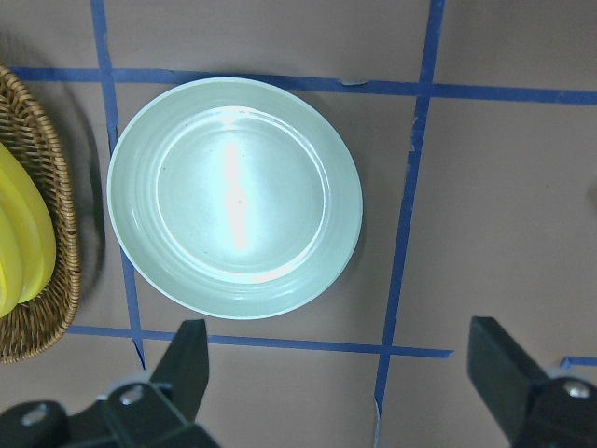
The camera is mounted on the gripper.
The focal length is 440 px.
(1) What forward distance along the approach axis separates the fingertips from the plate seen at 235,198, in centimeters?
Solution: about 20.1 cm
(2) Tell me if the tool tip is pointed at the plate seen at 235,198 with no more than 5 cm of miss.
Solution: no
